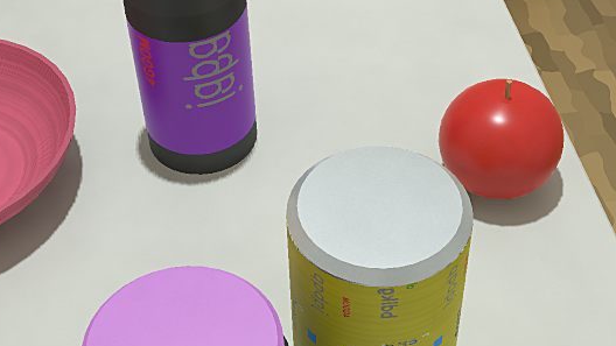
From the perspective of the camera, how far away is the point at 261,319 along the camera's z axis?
0.36 m

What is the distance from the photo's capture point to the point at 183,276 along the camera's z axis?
0.37m

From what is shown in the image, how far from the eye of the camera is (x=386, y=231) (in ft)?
1.20

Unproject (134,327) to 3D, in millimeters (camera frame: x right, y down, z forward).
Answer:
(-58, 52, 355)

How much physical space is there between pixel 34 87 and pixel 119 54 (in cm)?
6.9

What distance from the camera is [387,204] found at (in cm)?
37.5

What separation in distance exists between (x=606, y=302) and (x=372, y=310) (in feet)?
0.57

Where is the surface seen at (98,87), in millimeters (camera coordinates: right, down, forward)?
(-120, -49, 606)

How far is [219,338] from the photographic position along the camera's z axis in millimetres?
351

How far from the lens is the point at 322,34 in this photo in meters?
0.63

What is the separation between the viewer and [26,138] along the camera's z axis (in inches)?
22.36

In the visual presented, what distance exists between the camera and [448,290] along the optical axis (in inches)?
14.72

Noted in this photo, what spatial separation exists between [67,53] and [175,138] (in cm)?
12.9

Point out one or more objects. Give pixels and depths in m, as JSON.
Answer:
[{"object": "can", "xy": [376, 294], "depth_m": 0.359}, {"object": "bottle", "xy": [189, 33], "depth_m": 0.488}]
